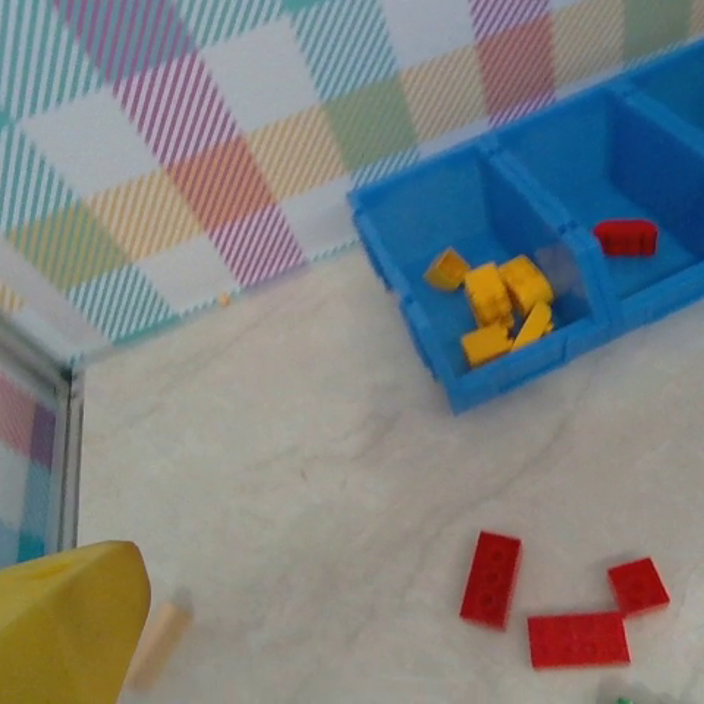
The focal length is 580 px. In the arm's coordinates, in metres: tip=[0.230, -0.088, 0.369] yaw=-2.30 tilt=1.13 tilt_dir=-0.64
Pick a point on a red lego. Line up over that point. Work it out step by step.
Red lego: pixel (490, 585)
Going straight down, the gripper lands: below the picture
Error right in the picture ≈ -0.021 m
Error up in the picture ≈ 0.094 m
Picture right, in the arm's axes = (cos(yaw), sin(yaw)) = (cos(-2.30), sin(-2.30)) = (-0.666, -0.746)
Picture up, in the arm's axes = (-sin(yaw), cos(yaw)) = (0.746, -0.666)
Move = error right * picture right + error up * picture up = -0.021 * (-0.666, -0.746) + 0.094 * (0.746, -0.666) = (0.084, -0.047) m
New position = tip + move = (0.230, -0.088) + (0.084, -0.047) = (0.314, -0.135) m
Length of the move = sqrt(0.084^2 + (-0.047)^2) = 0.096 m
Already lined up (within 0.02 m)? 0.096 >= 0.02, so no
